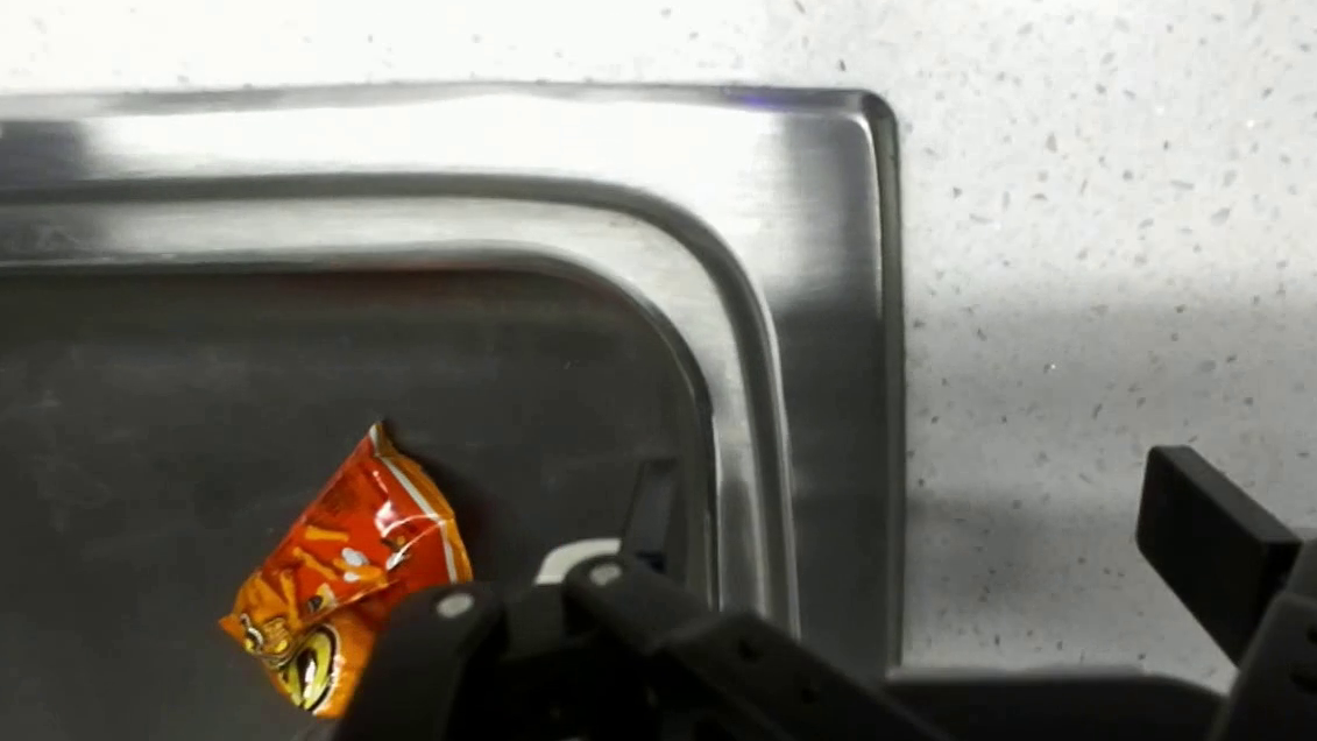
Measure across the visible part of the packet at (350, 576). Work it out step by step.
True span ≈ 9.4 cm
Edge pixels: (264, 666), (435, 488)
Span in the image = sqrt((435 - 264)^2 + (666 - 488)^2) = 247 px
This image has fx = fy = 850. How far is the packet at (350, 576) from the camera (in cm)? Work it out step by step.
Depth = focal length * true span / span in the image = 850 * 9.4 / 247 = 32.3 cm
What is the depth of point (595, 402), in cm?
35.3
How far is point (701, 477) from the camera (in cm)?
23.6
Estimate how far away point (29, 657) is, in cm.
39.8
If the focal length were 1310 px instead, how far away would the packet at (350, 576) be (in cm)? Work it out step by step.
Depth = focal length * true span / span in the image = 1310 * 9.4 / 247 = 49.9 cm
